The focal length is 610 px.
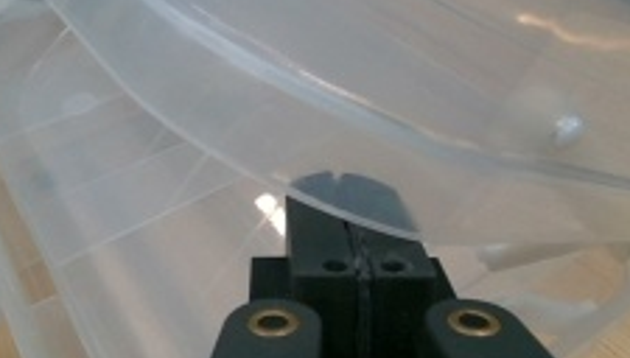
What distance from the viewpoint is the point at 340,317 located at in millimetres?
81

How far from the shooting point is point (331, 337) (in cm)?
8.0

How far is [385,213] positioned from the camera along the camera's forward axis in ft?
0.348

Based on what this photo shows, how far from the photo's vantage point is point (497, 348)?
67 mm

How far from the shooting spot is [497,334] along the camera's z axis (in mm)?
69

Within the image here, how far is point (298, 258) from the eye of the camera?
0.278 feet
